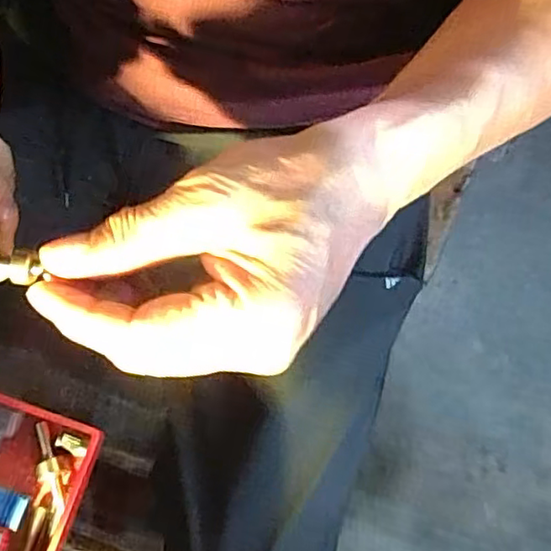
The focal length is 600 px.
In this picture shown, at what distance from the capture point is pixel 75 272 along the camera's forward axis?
0.211 meters

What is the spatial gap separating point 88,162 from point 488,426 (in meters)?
0.750

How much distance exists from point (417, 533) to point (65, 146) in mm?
732

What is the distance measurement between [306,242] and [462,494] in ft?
2.663

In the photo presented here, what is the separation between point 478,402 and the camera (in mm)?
961

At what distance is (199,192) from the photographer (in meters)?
0.207

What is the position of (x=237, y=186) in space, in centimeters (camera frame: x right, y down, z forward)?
(-1.4, -3.2, 20.7)

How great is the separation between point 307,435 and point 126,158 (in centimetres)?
20.8

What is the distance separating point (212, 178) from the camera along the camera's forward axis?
0.207m

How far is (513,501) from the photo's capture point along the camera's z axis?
0.933 meters

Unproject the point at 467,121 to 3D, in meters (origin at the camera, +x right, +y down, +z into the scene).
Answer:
(0.075, -0.064, 0.245)

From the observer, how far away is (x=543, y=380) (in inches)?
38.35

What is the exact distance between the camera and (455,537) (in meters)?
0.904

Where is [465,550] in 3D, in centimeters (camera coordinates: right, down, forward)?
(23.9, 34.9, 90.7)

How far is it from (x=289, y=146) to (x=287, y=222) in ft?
0.103

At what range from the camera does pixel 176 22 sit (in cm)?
30.8

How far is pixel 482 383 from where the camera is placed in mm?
971
